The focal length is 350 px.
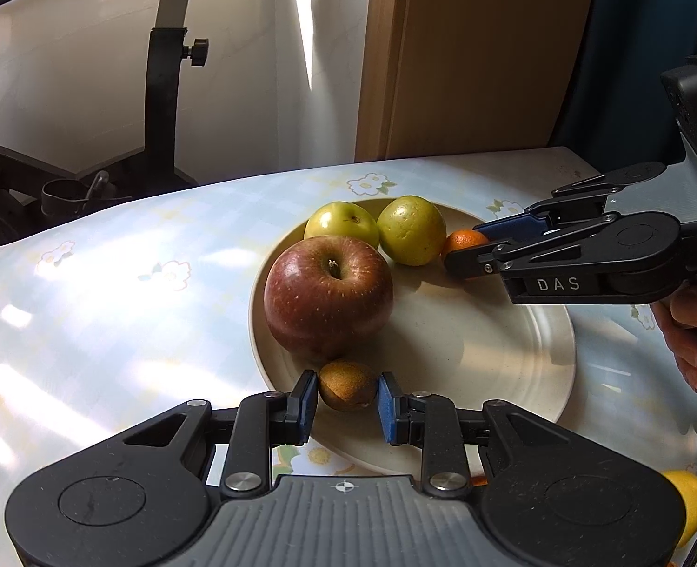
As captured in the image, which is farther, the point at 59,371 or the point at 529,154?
the point at 529,154

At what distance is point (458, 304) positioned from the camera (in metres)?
0.224

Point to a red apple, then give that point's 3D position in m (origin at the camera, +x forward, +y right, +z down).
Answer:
(329, 298), at (0.152, -0.008, 0.007)

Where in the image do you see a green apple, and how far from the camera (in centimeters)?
(341, 224), 20.5 centimeters

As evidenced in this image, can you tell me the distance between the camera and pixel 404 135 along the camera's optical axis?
0.379 m

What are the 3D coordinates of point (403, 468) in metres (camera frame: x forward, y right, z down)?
(0.136, 0.024, 0.081)

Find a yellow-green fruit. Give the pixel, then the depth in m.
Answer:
(413, 235), 0.217 m

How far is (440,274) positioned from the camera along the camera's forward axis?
23.9cm

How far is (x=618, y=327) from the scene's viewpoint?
0.224 metres

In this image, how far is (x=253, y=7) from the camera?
631 millimetres

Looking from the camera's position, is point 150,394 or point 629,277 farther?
point 150,394

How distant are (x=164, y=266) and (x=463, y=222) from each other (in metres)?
0.228

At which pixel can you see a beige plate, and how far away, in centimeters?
(515,354), 20.0 centimeters

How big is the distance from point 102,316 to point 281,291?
15.3 cm

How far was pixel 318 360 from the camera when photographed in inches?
6.66

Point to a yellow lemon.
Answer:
(689,503)

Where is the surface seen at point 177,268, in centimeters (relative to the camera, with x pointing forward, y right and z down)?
(23.6, -12.6, -1.2)

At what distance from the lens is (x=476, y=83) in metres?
0.351

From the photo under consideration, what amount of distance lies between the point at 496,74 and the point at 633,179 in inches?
10.98

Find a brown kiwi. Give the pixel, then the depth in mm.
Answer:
(348, 384), 147 mm

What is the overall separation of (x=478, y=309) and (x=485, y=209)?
13.2 centimetres

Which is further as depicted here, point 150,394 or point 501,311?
point 501,311

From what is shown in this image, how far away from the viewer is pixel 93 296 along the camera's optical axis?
8.36 inches
